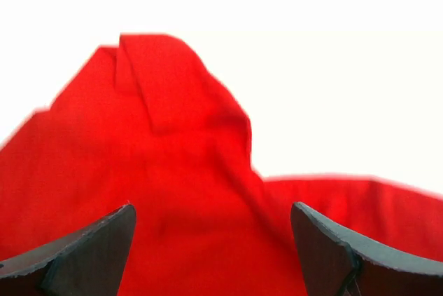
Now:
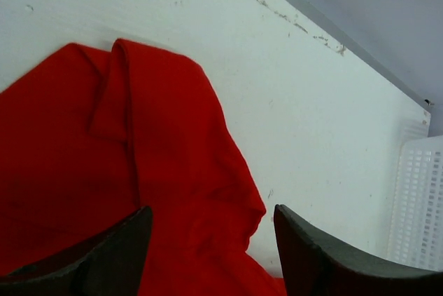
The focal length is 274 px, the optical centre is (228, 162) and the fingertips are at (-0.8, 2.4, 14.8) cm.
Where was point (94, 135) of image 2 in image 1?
[119, 91]
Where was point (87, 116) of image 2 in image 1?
[114, 82]
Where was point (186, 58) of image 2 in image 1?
[167, 35]
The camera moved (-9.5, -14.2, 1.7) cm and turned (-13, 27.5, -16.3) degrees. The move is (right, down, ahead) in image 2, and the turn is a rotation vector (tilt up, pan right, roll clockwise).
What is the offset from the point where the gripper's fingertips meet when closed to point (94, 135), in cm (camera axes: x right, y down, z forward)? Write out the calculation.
Match in image 1: (119, 91)
Lens distortion: small
With the camera's turn undone = (119, 91) rotated by (13, -27.5, 16.3) degrees = (-64, -101)
Parallax in y = -101 - 135 = -236 px
Pixels from centre = -101 - 162 = -263 px
Depth = (focal length · move down - pixels from centre · move ahead) / parallax = (274 · (-14.2) - (-263) · 1.7) / (-236) = (-3890.8 - (-447.1)) / (-236) = -3443.7 / (-236) = 14.6 cm
Right of the camera = (x - centre x) · depth / focal length = (94 - 228) · 14.6 / 274 = -7.1 cm
Down from the camera = (y - centre y) · depth / focal length = (135 - 162) · 14.6 / 274 = -1.4 cm
Offset = (right, down, depth) - fingertips = (-7.1, -1.4, 14.6) - (-0.8, 2.4, 14.8) = (-6.3, -3.8, -0.2) cm
Would closing now pinch that exact spot? no
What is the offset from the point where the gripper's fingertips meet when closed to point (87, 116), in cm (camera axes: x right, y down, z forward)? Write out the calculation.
Match in image 1: (114, 82)
Lens distortion: small
With the camera's turn undone = (114, 82) rotated by (13, -27.5, 16.3) degrees = (-73, -122)
Parallax in y = -122 - 116 = -238 px
Pixels from centre = -122 - 162 = -284 px
Depth = (focal length · move down - pixels from centre · move ahead) / parallax = (274 · (-14.2) - (-284) · 1.7) / (-238) = (-3890.8 - (-482.8)) / (-238) = -3408 / (-238) = 14.3 cm
Right of the camera = (x - centre x) · depth / focal length = (87 - 228) · 14.3 / 274 = -7.4 cm
Down from the camera = (y - centre y) · depth / focal length = (116 - 162) · 14.3 / 274 = -2.4 cm
Offset = (right, down, depth) - fingertips = (-7.4, -2.4, 14.3) - (-0.8, 2.4, 14.8) = (-6.6, -4.8, -0.5) cm
Would closing now pinch that exact spot? no
